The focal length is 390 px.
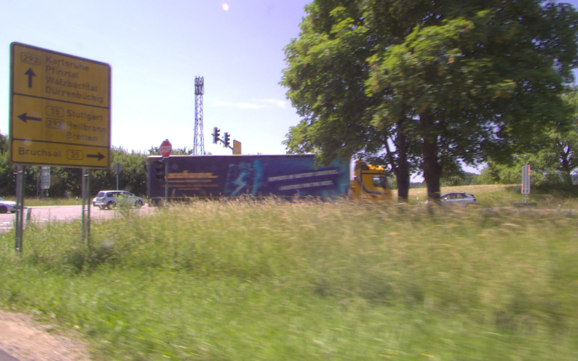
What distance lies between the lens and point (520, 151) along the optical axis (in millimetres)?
12957

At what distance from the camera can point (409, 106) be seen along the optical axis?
9.79 metres

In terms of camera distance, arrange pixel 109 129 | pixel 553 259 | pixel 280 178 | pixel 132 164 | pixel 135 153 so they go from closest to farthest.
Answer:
pixel 553 259, pixel 109 129, pixel 280 178, pixel 132 164, pixel 135 153

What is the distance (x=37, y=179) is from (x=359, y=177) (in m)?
55.8

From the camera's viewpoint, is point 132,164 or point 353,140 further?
point 132,164

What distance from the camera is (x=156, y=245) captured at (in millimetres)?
8002

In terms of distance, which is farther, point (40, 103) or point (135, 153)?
point (135, 153)

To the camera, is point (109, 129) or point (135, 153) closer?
point (109, 129)

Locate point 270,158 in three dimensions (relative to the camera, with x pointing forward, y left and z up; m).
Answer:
(26.02, 1.20, 1.42)

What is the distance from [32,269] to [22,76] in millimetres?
4004

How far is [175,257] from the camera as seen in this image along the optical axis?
7.53 metres

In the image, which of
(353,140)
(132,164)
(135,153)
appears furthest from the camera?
(135,153)

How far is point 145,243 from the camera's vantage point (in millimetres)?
7981

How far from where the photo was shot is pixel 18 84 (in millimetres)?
8558

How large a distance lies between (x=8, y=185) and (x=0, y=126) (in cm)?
1448

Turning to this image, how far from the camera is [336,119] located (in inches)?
600

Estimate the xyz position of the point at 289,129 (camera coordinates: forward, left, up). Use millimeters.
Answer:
(19864, -38, 2481)

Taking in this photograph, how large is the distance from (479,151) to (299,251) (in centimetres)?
1003

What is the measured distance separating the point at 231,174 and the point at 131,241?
18318 mm

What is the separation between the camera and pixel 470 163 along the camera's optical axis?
48.9 ft

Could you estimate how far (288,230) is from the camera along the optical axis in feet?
25.2

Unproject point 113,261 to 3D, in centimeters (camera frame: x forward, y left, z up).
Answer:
(762, 335, -150)

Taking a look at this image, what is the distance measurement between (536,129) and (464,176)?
4.29 meters
